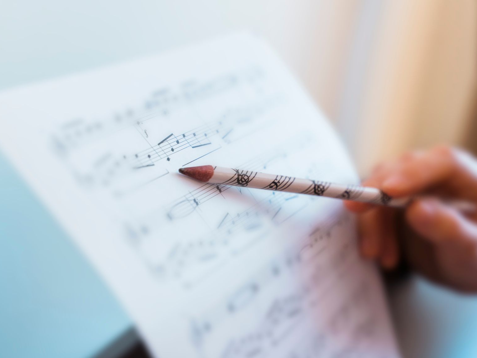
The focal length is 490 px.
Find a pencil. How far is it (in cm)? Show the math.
Location: (299, 186)
Endpoints: (179, 171), (472, 209)
Apparent size = √((472 − 179)² + (209 − 171)²) = 295 px
Real size ≈ 15.5 cm
Distance = focal length × real size / apparent size = 490 × 15.5 / 295 = 25.7 cm
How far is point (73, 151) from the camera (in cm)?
25.7
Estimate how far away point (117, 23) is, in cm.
35.2
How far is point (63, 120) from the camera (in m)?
0.262
